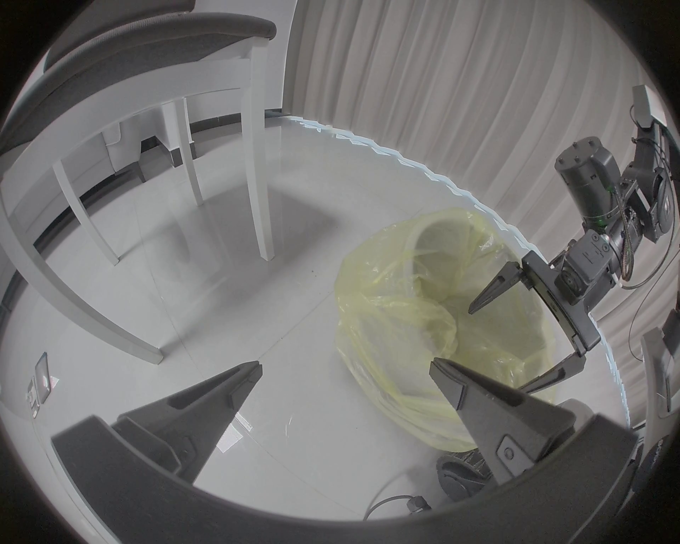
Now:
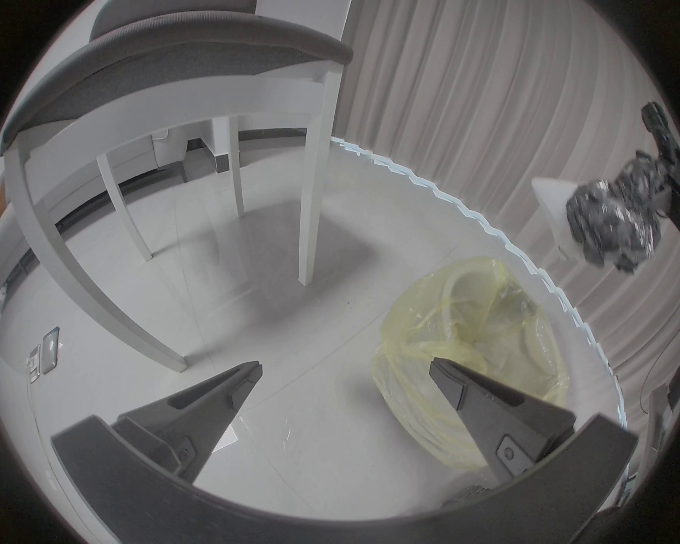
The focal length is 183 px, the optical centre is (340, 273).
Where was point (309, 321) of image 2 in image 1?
[275, 293]
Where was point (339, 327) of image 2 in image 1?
[305, 295]
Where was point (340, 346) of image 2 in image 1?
[308, 313]
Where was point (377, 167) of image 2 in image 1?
[338, 141]
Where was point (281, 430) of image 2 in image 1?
[260, 404]
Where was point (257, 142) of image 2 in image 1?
[212, 131]
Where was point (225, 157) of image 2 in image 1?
[178, 150]
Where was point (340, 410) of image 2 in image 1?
[315, 375]
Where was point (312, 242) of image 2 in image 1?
[266, 213]
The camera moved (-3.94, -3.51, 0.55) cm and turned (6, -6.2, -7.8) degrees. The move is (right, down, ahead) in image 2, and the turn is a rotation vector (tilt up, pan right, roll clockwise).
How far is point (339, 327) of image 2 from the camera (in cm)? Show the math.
In image 1: (305, 295)
Lens distortion: small
With the camera's turn undone = (305, 295) rotated by (-6, 6.2, 7.8) degrees = (321, 311)
Shift in x = 321 − 339 = -18 px
Pixels from centre = 321 − 340 = -19 px
Depth = (focal length × move right − pixels from centre × move ahead) ÷ shift = (183 × (-3.94) − (-19) × 0.55) ÷ (-18) = (-721.02 − (-10.45)) ÷ (-18) = -710.57 ÷ (-18) = 39.5 cm
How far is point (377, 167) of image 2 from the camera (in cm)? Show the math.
In image 1: (338, 141)
Lens distortion: too large to triangulate
Estimated depth ≈ 126.7 cm
